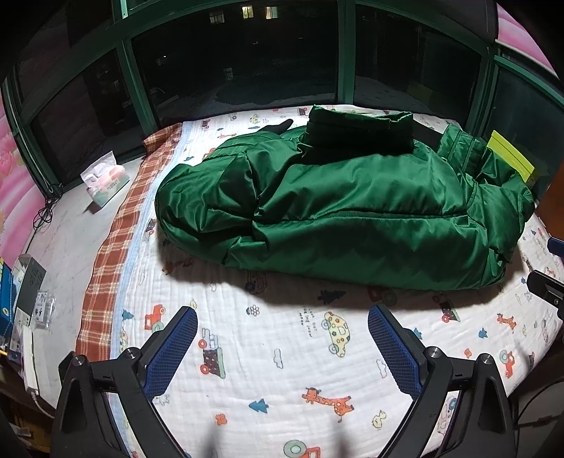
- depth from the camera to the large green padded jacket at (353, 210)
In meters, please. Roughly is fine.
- Roughly 0.24 meters from the viewpoint.
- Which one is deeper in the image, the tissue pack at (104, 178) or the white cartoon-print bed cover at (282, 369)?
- the tissue pack
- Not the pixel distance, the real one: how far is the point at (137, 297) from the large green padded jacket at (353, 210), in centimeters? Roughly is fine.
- I'd say 36 centimeters.
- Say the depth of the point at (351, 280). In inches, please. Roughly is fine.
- Close to 10 inches.
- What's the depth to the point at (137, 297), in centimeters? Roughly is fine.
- Depth: 30 centimeters.
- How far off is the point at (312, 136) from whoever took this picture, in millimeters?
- Looks like 286 millimeters.
